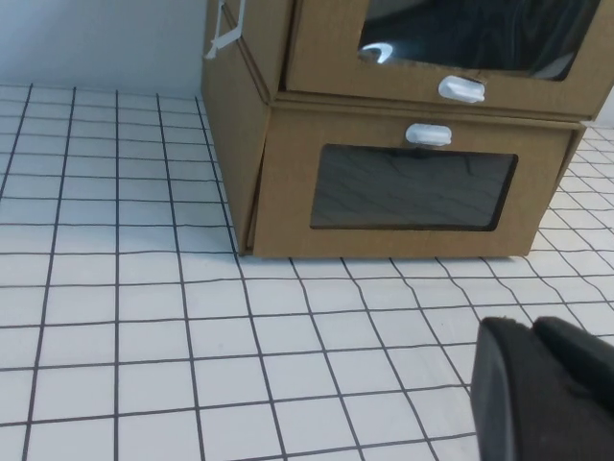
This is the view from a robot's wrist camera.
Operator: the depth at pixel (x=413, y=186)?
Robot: Along the camera's viewing axis, pixel (x=413, y=186) is 47.9 centimeters out.
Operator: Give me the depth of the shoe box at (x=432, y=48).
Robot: The shoe box at (x=432, y=48) has a depth from the camera of 40.6 centimeters.
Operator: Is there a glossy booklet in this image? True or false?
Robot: false
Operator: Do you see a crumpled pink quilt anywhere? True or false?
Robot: false
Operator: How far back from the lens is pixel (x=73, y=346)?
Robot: Pixel (x=73, y=346) is at a depth of 37.5 centimeters.
